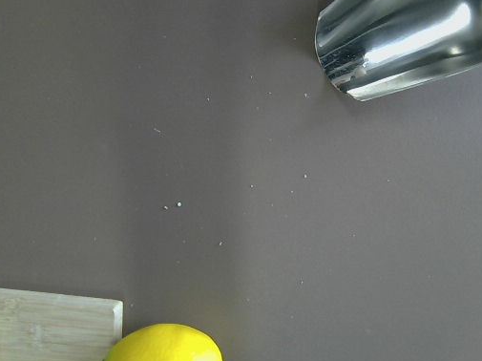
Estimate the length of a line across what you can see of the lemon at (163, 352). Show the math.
Actual span ≈ 8.2 cm
Endpoints: (109, 352), (220, 352)
Span in pixels = 220 - 109 = 111 px
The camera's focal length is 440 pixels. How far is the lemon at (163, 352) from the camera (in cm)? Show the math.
Depth = focal length * actual span / span in pixels = 440 * 8.2 / 111 = 32.5 cm
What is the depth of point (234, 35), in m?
0.337
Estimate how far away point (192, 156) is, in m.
0.348
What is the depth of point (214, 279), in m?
0.361
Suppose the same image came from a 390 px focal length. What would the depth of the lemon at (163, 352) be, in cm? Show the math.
Depth = focal length * actual span / span in pixels = 390 * 8.2 / 111 = 28.8 cm
